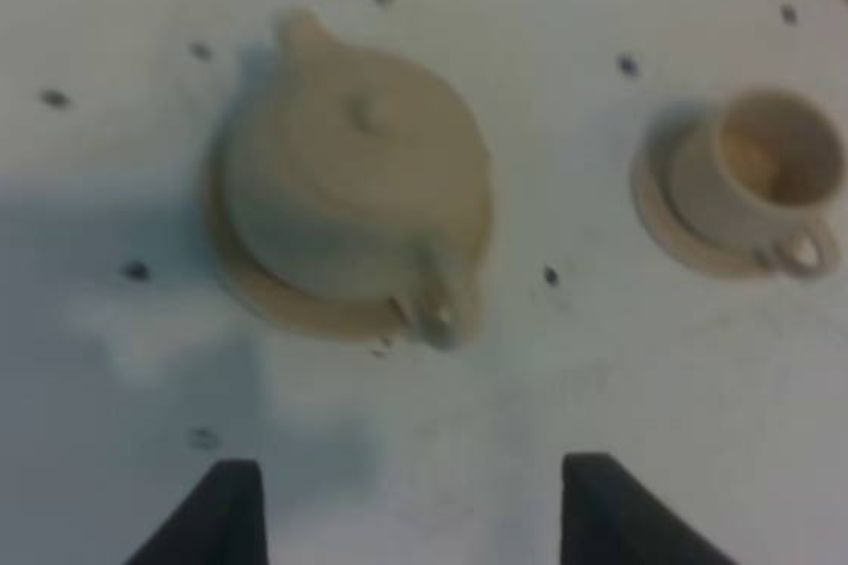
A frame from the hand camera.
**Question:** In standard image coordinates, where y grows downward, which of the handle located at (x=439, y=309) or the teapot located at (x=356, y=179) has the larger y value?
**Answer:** the handle

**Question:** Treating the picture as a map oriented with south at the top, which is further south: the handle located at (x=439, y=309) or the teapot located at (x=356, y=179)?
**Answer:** the teapot

